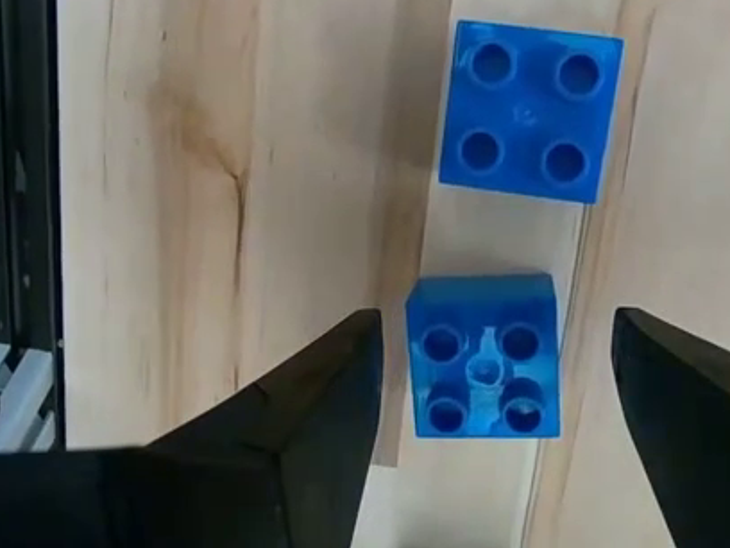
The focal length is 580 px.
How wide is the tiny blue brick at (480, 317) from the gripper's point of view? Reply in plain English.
The real width of the tiny blue brick at (480, 317) is roughly 3.0 centimeters.

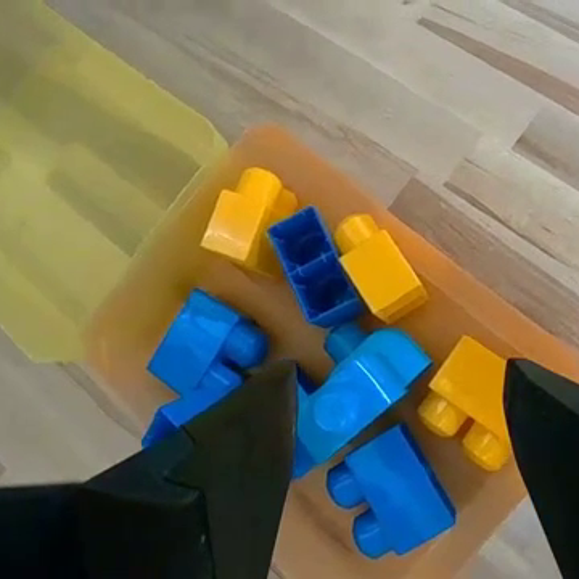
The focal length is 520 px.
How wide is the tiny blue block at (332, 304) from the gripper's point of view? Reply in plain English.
The real width of the tiny blue block at (332, 304) is roughly 3.1 centimeters.

